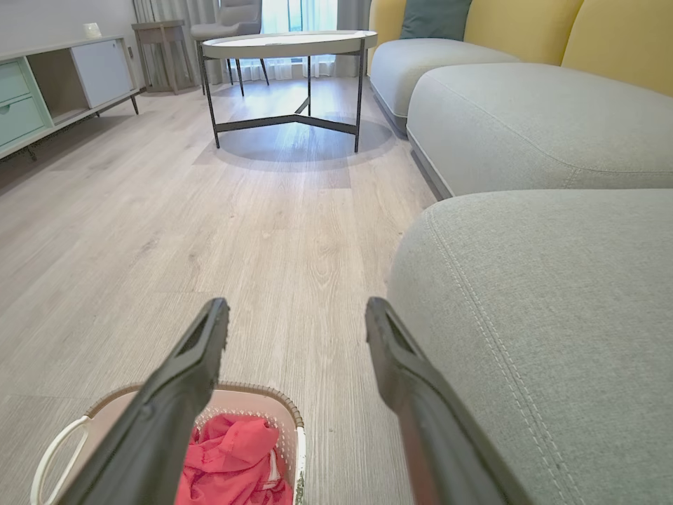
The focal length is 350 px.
distance camera to the point at (503, 125) - 82 cm.
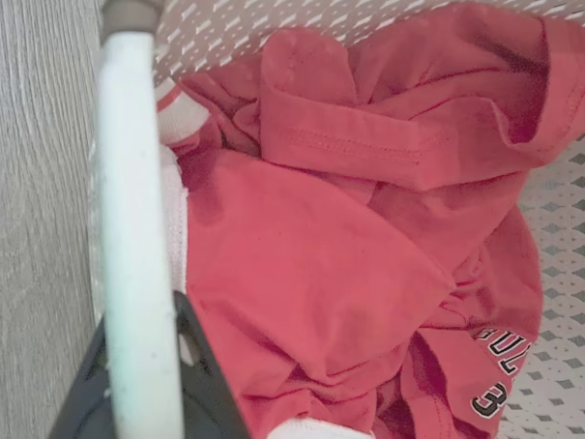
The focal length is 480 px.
distance camera to the point at (257, 210) - 20 cm.
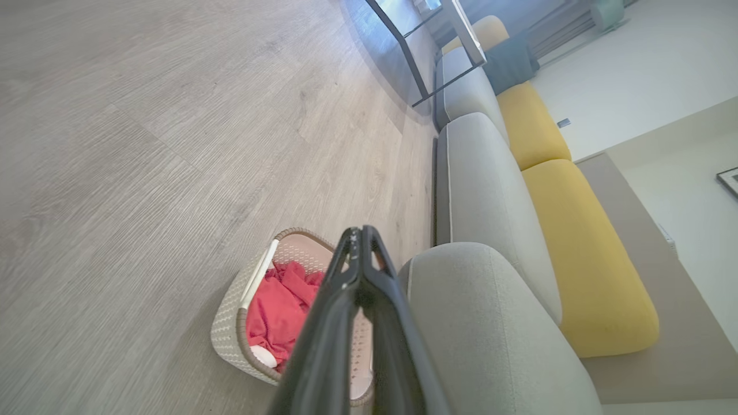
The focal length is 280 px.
distance camera to the point at (89, 89) - 45 cm.
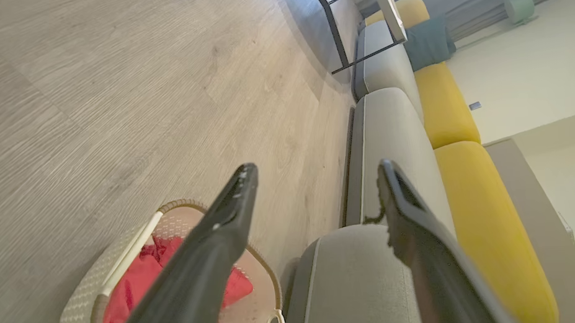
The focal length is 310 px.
distance camera to the point at (481, 98) - 260 cm.
